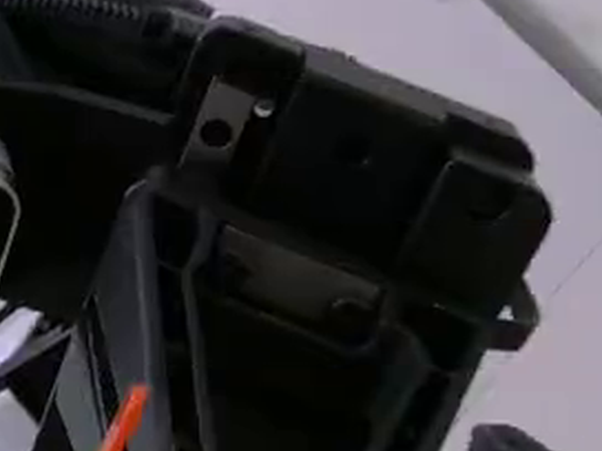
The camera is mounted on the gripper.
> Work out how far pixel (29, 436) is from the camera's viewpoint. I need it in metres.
0.274
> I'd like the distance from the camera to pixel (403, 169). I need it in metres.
0.158
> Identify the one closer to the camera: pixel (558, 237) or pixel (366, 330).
pixel (366, 330)
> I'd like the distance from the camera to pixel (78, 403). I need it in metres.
0.161
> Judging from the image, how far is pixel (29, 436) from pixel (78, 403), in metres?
0.127
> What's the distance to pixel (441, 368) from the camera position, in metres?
0.144
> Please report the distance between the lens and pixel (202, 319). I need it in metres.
0.142
